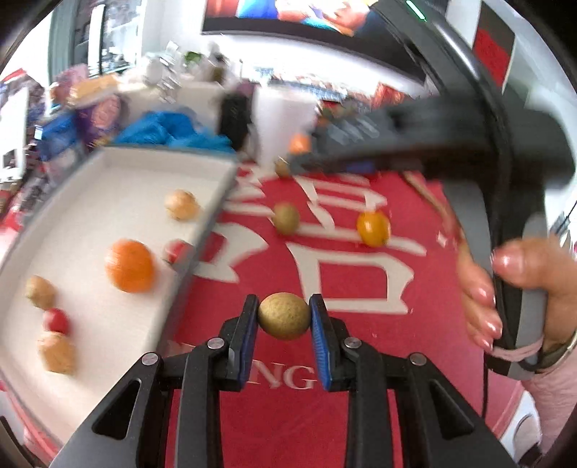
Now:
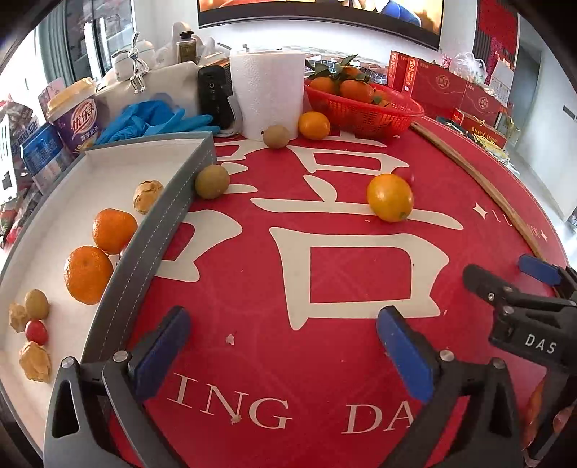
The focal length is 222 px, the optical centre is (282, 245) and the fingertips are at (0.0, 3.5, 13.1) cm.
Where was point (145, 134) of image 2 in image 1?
[171, 144]
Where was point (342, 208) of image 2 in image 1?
[338, 233]
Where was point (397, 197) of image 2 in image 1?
[380, 229]
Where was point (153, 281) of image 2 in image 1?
[194, 279]
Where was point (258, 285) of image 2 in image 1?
[283, 286]
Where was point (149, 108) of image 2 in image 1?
[174, 119]
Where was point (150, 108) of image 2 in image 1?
[175, 119]
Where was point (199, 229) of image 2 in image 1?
[229, 239]
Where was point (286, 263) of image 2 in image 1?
[302, 271]
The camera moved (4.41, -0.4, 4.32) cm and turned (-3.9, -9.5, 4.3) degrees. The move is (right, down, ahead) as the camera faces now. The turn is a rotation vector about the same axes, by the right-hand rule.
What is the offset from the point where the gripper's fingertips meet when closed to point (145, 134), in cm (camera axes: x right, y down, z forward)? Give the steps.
Match in image 1: (171, 144)
Lens distortion: too large to triangulate
Depth ~ 18.8 cm
Right of the camera ~ -15.2 cm
Down from the camera ~ -12.3 cm
From the fingertips = (right, down, depth) - fingertips = (-15.2, -12.3, 18.8) - (0.0, 3.5, 13.1) = (-15.2, -15.8, 5.7) cm
Between the fingers? no
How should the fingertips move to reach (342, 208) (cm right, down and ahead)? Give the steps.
Match in image 1: (338, 233)
Lens distortion: small
With the camera's turn undone = (338, 233) rotated by (3.9, 9.5, -4.3) degrees = (378, 211)
Parallax in x = 378 - 342 = 36 px
Pixels from centre = 378 - 282 = 96 px
Depth = (focal length * move right - pixels from centre * move ahead) / parallax = (222 * 4.41 - 96 * 4.32) / 36 = (979.02 - 414.72) / 36 = 564.3 / 36 = 15.7 cm
Right of the camera ~ 4.4 cm
Down from the camera ~ -2.7 cm
From the fingertips = (right, down, depth) - fingertips = (4.4, -2.7, 15.7) - (0.0, 3.5, 13.1) = (4.4, -6.2, 2.6) cm
Between the fingers? no
